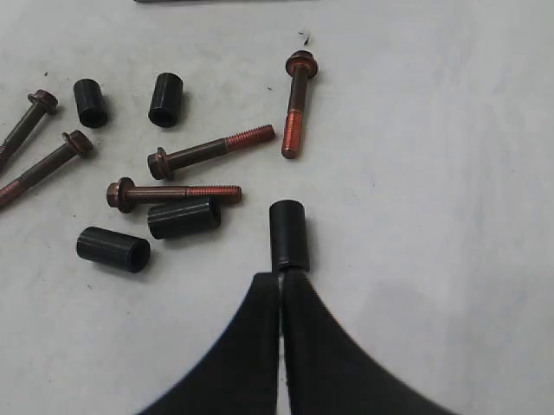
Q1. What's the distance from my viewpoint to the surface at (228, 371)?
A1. 7.4 centimetres

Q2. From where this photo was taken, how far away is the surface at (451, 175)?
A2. 20.7 centimetres

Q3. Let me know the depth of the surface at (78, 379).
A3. 18.6 centimetres

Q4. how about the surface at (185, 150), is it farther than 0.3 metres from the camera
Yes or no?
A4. No

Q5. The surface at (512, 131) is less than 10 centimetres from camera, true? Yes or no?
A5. No

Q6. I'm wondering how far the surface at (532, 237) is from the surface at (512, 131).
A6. 6.0 centimetres

